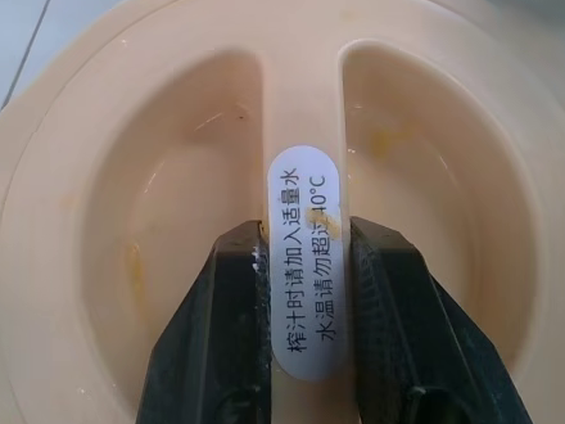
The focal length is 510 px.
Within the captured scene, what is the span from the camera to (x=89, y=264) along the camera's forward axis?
0.329ft

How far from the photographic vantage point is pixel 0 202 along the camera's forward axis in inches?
3.98

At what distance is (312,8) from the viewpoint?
117 mm

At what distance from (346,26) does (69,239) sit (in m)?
0.076

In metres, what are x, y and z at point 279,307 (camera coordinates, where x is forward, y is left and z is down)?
(0.084, 0.001, 0.016)

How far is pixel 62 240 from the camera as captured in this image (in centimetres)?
9.8

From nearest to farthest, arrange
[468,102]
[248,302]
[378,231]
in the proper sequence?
[248,302] → [378,231] → [468,102]

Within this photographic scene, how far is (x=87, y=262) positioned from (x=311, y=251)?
0.046 m

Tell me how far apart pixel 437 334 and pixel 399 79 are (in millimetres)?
69

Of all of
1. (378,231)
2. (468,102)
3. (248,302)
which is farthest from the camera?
(468,102)

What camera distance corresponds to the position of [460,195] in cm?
12.0

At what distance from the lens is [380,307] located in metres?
0.072

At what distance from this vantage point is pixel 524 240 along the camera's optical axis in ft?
0.338

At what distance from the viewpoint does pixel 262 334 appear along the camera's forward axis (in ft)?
0.216

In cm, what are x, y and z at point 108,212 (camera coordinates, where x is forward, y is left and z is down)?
(10.8, 3.8, 0.0)

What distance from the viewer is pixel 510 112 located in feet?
0.361

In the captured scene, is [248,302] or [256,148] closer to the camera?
[248,302]

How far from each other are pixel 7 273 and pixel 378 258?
69 mm

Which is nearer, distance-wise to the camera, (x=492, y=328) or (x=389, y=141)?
(x=492, y=328)

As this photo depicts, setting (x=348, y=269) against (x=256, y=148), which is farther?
(x=256, y=148)

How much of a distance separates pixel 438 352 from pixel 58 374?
0.212 feet

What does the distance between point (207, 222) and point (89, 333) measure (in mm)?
38

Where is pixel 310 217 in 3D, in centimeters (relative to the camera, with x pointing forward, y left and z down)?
(8.9, -0.5, 0.1)
